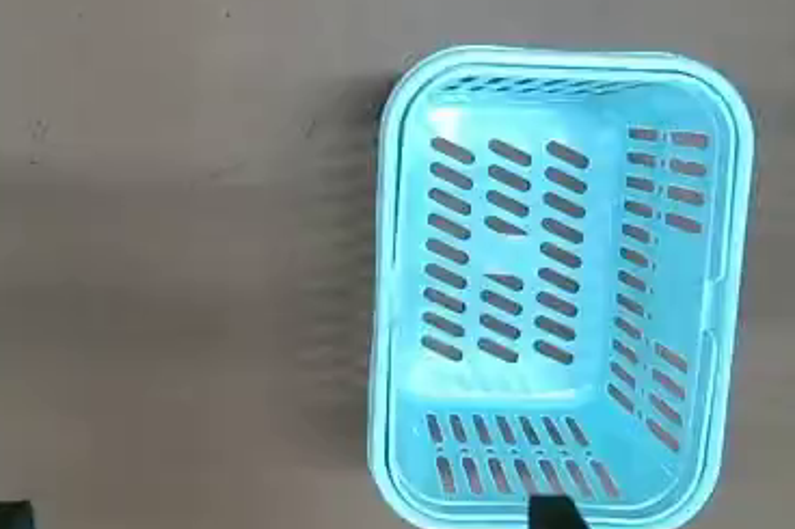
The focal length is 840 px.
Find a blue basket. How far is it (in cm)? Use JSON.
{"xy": [560, 283], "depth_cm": 61.0}
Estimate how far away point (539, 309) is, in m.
0.612
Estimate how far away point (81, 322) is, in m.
0.610
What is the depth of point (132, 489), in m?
0.624
